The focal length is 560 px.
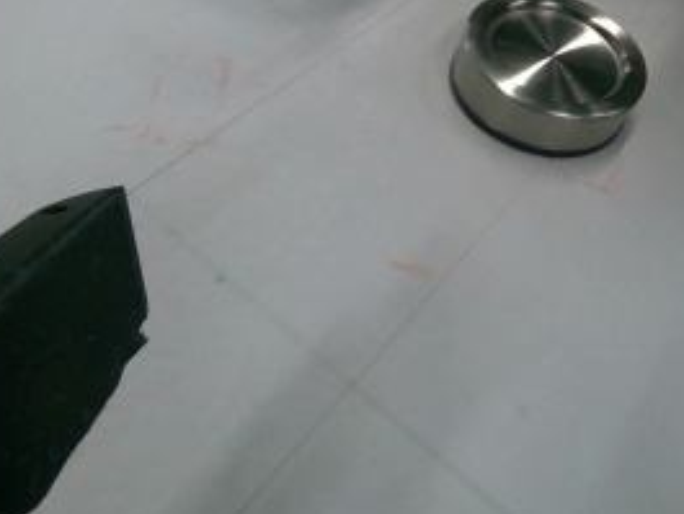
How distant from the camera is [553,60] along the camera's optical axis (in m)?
0.209

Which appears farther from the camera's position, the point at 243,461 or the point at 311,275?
the point at 311,275

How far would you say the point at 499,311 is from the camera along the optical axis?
0.170 m

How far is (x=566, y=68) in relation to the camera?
0.208m

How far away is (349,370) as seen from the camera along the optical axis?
157 mm

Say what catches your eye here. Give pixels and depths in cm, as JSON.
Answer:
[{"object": "lid", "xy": [548, 71], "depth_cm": 20.6}]

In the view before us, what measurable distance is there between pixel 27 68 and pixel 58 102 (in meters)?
0.021

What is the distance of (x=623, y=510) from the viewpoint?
0.463ft

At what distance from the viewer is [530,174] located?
0.656 ft

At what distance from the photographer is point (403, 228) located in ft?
0.601

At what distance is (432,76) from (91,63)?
127 millimetres

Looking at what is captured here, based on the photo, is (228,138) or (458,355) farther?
(228,138)

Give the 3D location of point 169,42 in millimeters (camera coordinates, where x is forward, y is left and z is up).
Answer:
(220, 65, 82)

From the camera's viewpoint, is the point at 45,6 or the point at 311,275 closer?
the point at 311,275

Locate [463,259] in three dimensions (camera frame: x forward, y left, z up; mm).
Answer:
(179, -39, -1)

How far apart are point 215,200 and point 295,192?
2.6 centimetres

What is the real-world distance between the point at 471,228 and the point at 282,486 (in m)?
0.099

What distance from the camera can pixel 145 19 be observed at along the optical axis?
0.740 ft
